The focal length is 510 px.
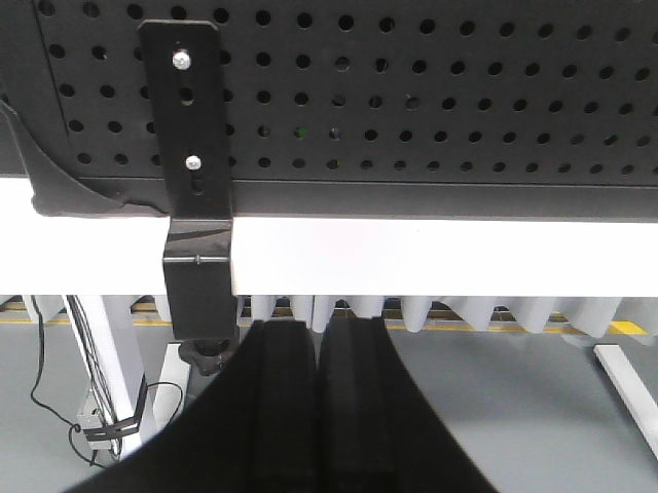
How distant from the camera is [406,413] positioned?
7.9cm

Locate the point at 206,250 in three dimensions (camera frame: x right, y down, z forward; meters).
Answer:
(-0.052, 0.012, 0.236)

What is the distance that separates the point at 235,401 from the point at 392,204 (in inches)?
7.53

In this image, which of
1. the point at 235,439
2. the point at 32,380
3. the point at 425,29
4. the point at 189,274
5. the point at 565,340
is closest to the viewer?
the point at 235,439

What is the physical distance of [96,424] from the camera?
2.485 ft

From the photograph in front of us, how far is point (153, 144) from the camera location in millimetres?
234

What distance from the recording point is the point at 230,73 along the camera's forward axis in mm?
219

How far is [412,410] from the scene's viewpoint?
0.260 feet

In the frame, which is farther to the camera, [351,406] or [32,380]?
[32,380]

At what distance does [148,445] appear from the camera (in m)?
0.070

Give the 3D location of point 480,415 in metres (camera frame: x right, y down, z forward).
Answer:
(0.365, 0.431, 1.146)

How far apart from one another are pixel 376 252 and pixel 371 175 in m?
0.039

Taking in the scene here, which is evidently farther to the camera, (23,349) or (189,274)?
(23,349)

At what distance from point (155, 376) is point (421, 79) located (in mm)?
1104

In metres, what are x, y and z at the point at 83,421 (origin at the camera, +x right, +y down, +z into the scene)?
(-0.345, 0.291, 0.751)

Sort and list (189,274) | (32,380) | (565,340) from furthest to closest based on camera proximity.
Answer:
(565,340)
(32,380)
(189,274)

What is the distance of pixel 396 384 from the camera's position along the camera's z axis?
0.086 m

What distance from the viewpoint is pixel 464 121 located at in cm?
23.5

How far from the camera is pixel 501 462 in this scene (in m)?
1.060

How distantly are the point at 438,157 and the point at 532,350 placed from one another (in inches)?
48.04

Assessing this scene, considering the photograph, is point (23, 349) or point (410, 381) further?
point (23, 349)

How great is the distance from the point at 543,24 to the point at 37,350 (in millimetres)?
1303

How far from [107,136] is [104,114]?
0.034 ft
